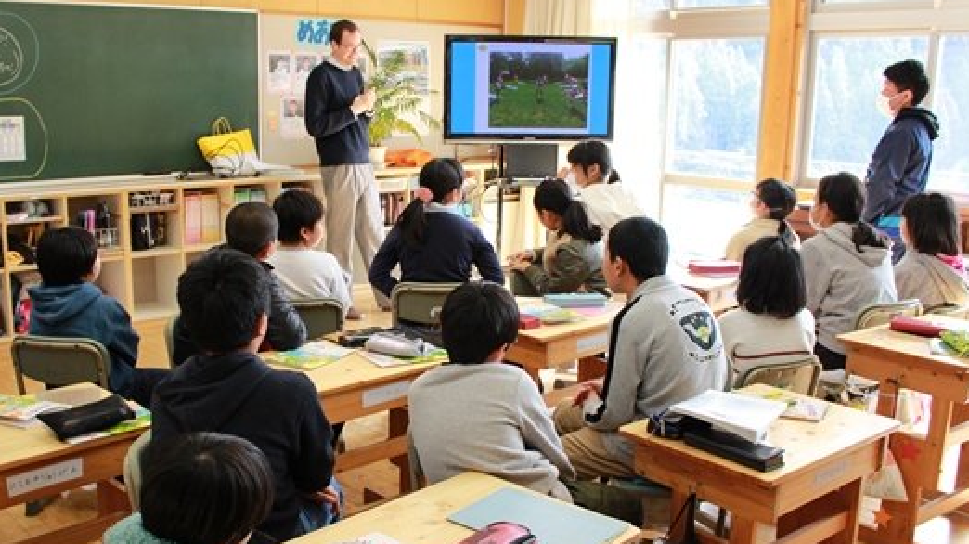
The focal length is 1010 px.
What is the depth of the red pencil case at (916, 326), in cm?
372.3
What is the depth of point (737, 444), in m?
2.557
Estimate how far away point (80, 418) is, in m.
2.691
